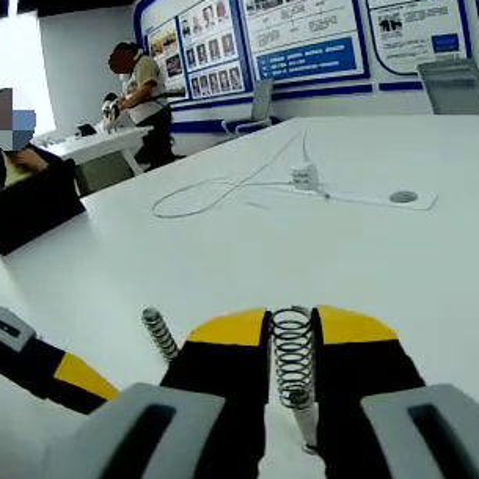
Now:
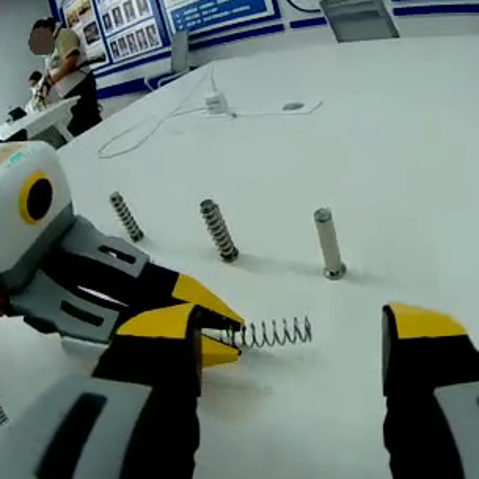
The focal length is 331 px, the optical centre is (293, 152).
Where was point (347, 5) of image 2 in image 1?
[443, 71]
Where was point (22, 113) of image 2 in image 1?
[92, 131]
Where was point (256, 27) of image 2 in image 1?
[344, 85]
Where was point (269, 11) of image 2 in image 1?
[358, 70]
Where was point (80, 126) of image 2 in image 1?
[150, 159]
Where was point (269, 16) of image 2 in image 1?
[358, 75]
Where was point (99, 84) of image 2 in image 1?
[175, 117]
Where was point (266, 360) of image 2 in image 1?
out of view
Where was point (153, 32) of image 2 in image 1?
[236, 75]
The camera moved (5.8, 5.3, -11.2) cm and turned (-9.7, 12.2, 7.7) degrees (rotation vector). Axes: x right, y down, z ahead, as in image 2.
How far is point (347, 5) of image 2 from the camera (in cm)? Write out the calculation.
In image 1: (443, 71)
Lens distortion: too large to triangulate
Depth by eye ≈ 149.4 cm
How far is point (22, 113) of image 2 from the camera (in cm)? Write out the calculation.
In image 1: (92, 131)
Lens distortion: too large to triangulate
Depth by eye ≈ 243.7 cm
